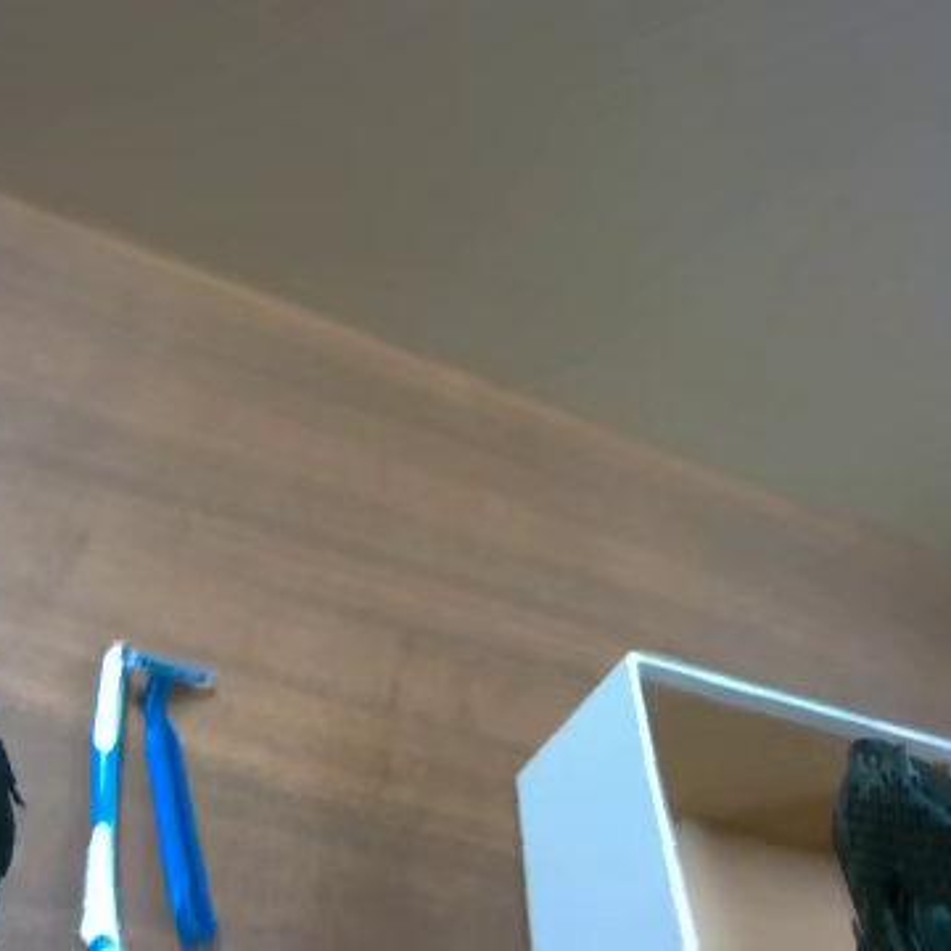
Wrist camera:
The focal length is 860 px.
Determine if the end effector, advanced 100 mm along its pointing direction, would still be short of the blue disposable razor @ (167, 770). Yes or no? yes
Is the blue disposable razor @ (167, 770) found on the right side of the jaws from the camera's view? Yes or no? no
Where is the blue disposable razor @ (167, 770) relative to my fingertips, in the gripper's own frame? left by 101 mm, down by 176 mm, forward by 177 mm
